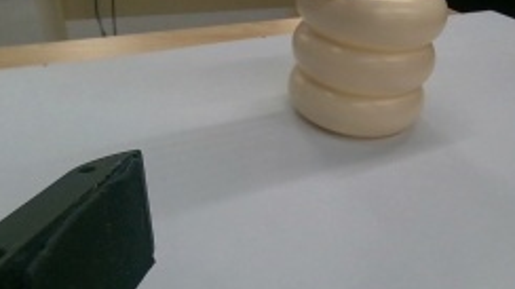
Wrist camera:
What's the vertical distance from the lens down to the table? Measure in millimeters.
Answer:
around 167 millimetres
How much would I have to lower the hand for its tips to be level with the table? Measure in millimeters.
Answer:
around 105 millimetres
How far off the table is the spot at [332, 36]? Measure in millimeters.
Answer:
around 71 millimetres
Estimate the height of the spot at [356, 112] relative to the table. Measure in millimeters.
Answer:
around 23 millimetres
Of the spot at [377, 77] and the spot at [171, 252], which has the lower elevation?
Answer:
the spot at [171, 252]
